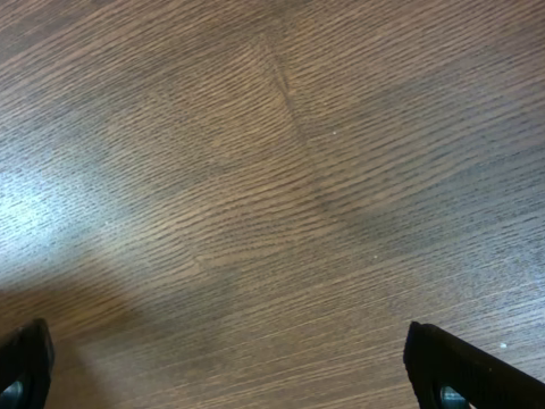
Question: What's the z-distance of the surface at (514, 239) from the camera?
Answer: Approximately 19.3 centimeters.

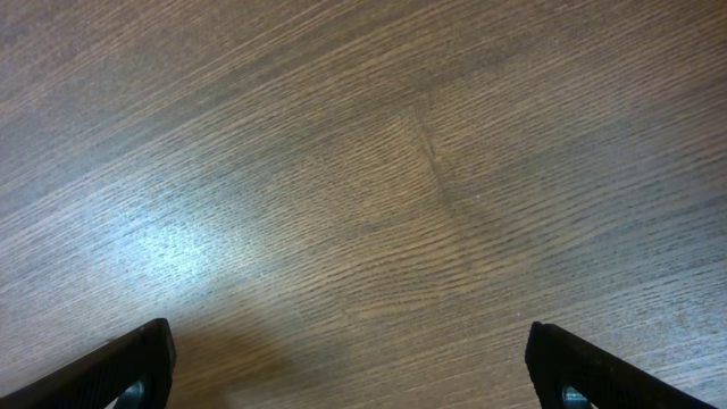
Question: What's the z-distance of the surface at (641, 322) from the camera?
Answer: Approximately 18.8 centimeters.

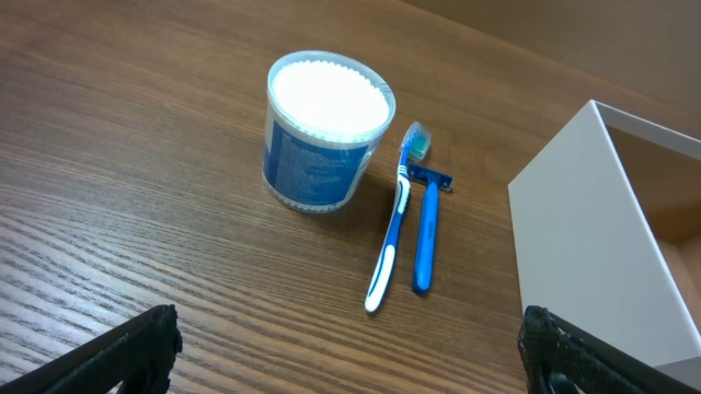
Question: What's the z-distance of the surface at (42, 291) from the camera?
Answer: Approximately 18.7 centimeters.

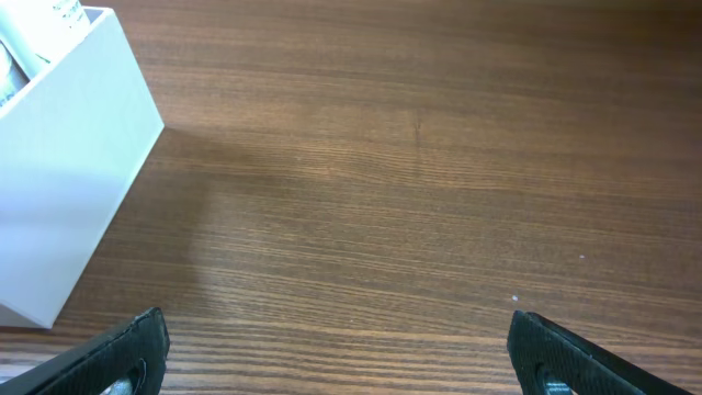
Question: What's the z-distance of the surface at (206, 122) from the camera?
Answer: Approximately 32.8 centimeters.

